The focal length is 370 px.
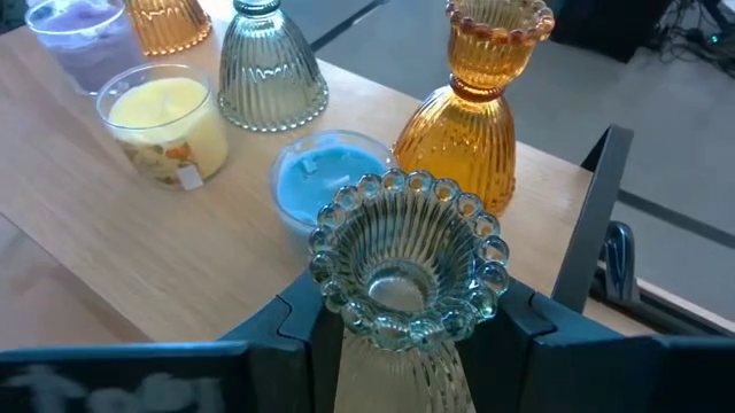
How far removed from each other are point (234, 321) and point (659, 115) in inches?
92.13

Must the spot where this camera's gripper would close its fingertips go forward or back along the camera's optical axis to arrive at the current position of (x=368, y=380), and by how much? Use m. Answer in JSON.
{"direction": "forward", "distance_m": 0.037}

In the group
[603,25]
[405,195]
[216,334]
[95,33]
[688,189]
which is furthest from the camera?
[603,25]

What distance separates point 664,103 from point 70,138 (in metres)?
2.463

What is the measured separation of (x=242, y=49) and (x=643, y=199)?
70.50 inches

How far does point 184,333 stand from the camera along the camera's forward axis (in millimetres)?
147

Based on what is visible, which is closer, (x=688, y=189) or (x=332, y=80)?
(x=332, y=80)

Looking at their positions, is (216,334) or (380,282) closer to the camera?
(380,282)

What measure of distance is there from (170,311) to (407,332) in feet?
0.385

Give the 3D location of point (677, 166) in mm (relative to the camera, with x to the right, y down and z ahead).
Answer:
(1396, -177, 1637)

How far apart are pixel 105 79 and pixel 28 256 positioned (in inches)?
7.91

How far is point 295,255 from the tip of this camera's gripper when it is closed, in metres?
0.073

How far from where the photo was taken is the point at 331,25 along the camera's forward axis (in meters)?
2.200

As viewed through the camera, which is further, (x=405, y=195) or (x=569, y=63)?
(x=569, y=63)

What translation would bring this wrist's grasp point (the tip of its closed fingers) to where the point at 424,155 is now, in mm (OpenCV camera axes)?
(18, -43, 65)

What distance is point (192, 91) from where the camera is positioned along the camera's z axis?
0.181 m

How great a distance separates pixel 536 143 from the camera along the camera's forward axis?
5.492 feet

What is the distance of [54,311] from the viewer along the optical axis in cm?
29.0

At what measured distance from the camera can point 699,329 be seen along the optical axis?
285 mm

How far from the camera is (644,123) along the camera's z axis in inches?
70.89

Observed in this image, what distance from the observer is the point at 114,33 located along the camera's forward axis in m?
0.212

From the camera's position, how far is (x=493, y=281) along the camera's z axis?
0.246 feet

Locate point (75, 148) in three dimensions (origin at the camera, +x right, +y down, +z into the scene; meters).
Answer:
(-0.157, -0.032, 0.200)

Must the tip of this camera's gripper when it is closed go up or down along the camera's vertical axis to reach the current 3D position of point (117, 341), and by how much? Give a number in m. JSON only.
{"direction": "down", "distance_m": 0.084}

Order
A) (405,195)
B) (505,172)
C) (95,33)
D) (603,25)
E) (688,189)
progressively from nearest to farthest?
1. (405,195)
2. (505,172)
3. (95,33)
4. (688,189)
5. (603,25)

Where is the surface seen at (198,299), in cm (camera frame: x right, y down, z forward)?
(-6.9, 3.9, 15.5)

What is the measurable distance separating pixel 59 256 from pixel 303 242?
0.352ft
